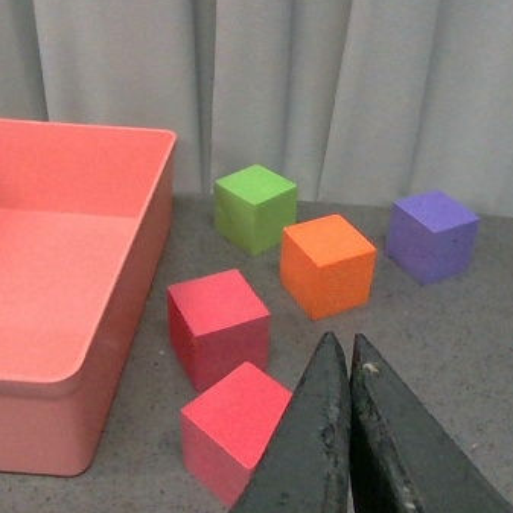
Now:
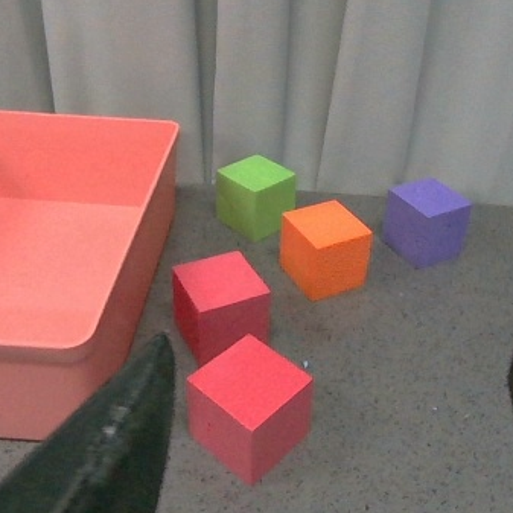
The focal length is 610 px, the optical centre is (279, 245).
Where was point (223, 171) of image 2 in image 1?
[221, 182]
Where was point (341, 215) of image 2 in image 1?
[344, 230]
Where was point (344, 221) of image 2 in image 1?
[347, 237]
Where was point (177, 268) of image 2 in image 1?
[172, 288]
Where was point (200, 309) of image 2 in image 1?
[196, 333]
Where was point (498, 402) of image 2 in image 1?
[508, 431]
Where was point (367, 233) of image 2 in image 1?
[371, 250]
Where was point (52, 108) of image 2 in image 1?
[45, 114]
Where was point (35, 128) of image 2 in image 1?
[27, 136]
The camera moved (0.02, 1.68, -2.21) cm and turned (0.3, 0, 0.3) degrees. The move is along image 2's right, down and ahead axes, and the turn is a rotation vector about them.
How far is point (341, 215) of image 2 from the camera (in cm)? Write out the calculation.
Match in image 1: (344, 230)
Lens distortion: small
With the camera's turn undone = (344, 230) rotated by (-0.3, 0, -0.3) degrees = (344, 233)
Shift in y = 233 − 215 = 18 px
Pixels from centre = 233 − 245 = -12 px
Depth = (focal length × move down − pixels from centre × move ahead) / shift = (610 × 1.68 − (-12) × (-2.21)) / 18 = (1024.8 − 26.52) / 18 = 998.28 / 18 = 55.5 cm
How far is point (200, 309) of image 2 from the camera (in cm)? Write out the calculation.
Match in image 1: (196, 333)
Lens distortion: small
With the camera's turn undone = (196, 333) rotated by (-0.3, 0, -0.3) degrees = (196, 337)
Shift in y = 337 − 309 = 28 px
Pixels from centre = 337 − 245 = 92 px
Depth = (focal length × move down − pixels from centre × move ahead) / shift = (610 × 1.68 − 92 × (-2.21)) / 28 = (1024.8 − (-203.32)) / 28 = 1228.12 / 28 = 43.9 cm
